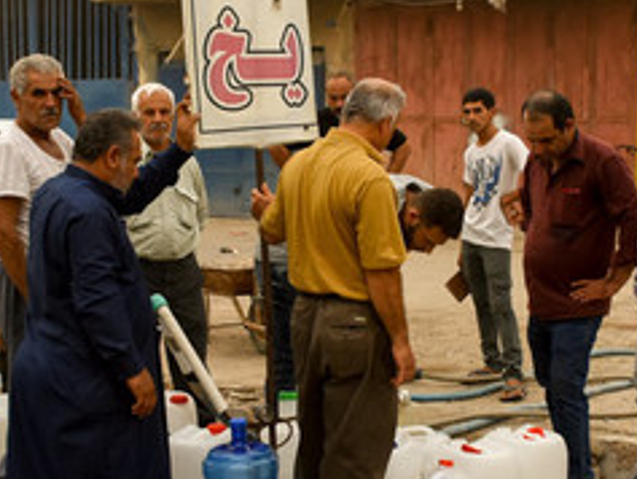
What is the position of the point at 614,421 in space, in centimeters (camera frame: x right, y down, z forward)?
(159, 97, 673)

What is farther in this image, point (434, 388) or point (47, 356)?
point (434, 388)

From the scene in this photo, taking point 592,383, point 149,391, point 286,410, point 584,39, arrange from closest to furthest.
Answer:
point 149,391, point 286,410, point 592,383, point 584,39

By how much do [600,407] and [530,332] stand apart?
1702mm

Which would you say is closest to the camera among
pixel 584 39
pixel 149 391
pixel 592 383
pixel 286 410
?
pixel 149 391

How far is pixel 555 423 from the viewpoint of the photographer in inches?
212

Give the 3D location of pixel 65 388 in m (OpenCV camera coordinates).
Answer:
(-0.84, 0.49, 4.20)

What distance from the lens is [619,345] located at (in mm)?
8818

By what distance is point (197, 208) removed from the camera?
241 inches

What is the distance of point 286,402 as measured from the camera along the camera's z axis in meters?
5.77

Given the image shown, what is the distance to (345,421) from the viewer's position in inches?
169

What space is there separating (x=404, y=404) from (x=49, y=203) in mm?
3250

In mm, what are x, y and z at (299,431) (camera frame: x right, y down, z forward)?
(-68, 703, 4616)

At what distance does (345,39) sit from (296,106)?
12.4m

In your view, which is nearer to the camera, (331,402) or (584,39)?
(331,402)

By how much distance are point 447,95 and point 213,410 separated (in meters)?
11.6

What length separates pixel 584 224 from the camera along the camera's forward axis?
5.26 meters

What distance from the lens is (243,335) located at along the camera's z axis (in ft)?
33.4

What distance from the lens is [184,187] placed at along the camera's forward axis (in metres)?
6.08

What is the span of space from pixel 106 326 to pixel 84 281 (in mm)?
164

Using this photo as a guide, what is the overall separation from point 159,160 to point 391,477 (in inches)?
56.7

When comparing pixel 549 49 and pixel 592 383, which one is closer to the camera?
pixel 592 383

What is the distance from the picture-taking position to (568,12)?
15800 millimetres
